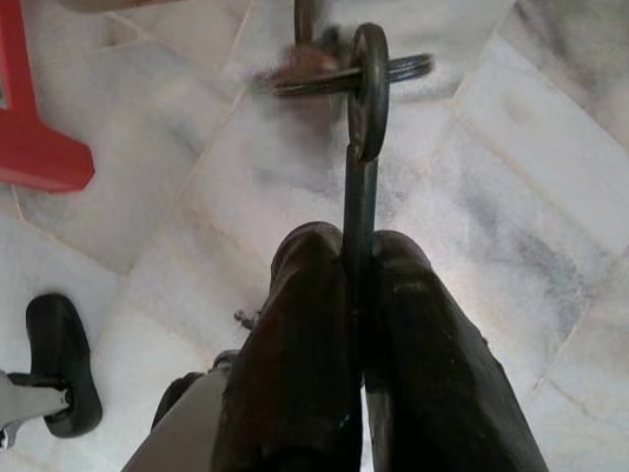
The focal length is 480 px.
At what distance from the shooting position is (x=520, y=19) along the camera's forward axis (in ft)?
2.16

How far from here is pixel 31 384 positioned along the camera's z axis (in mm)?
589

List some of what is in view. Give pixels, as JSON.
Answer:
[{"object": "ring", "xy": [369, 84]}]

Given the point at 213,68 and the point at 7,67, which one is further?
the point at 213,68

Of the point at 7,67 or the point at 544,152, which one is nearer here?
the point at 7,67

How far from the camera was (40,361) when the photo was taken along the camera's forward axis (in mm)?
654

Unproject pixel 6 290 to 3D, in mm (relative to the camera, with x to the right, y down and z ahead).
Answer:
(-445, 78, 694)

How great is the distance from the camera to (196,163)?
26.79 inches

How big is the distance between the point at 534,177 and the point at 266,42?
0.43m

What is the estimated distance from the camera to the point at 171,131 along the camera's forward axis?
26.84 inches

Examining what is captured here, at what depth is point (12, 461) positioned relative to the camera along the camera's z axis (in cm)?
69.8

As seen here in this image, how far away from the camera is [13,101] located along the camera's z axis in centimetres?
56.0

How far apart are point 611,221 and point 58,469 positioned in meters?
0.87

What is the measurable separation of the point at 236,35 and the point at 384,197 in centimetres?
31.6

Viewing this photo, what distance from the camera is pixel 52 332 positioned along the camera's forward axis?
2.157ft

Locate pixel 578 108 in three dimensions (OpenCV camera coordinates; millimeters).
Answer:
(380, -183, 659)

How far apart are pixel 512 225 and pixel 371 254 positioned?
2.108 ft
